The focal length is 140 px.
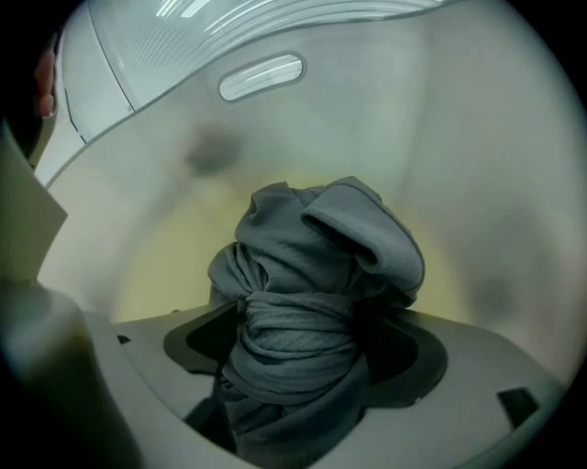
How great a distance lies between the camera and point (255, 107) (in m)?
0.232

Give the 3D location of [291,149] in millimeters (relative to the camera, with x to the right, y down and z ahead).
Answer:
(-9, -189, 279)

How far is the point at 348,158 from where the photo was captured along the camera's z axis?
0.291m

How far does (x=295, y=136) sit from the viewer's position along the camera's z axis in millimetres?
268

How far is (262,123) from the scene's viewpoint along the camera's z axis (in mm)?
248

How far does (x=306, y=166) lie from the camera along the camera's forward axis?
0.970 ft

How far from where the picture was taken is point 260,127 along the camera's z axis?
25.1 centimetres

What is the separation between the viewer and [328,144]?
0.277 m

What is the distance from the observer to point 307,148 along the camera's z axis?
0.280 metres

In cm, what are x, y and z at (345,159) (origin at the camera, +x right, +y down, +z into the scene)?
(11.8, -17.7, 29.3)

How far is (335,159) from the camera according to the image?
0.960ft
